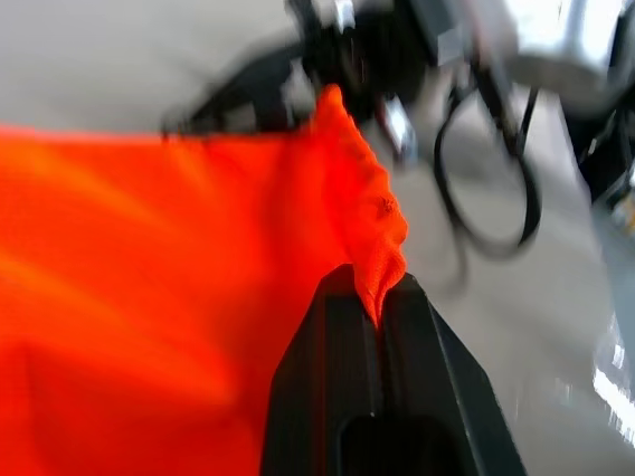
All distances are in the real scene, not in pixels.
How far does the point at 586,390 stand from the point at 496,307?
0.051 m

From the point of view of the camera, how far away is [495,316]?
0.200 m

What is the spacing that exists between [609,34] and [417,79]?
11.9cm

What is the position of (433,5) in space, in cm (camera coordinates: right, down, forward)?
(4.2, -8.5, 16.0)

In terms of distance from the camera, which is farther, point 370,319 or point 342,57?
point 342,57

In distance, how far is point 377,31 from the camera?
0.176 meters

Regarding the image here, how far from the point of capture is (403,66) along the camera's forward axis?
0.582ft

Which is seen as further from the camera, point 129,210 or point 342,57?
point 342,57

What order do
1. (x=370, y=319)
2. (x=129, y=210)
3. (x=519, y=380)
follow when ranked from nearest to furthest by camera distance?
(x=370, y=319), (x=129, y=210), (x=519, y=380)

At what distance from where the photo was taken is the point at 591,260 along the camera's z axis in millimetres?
262

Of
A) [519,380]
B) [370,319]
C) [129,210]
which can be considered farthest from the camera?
[519,380]

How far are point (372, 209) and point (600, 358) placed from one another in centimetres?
18.3

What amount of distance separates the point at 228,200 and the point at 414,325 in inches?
3.21

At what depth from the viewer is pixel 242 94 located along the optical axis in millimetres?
183

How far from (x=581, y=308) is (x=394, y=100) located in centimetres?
14.7

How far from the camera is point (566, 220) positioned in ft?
0.927

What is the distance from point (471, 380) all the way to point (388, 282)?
0.068ft

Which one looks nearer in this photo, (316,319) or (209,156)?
(316,319)

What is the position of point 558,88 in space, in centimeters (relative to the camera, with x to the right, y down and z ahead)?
(12.9, -8.0, 23.4)

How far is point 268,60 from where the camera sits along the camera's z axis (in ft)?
0.610

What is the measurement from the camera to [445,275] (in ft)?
0.671

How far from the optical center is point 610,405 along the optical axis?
0.188m

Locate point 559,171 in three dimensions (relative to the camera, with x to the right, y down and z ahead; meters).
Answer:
(0.182, -0.050, 0.330)
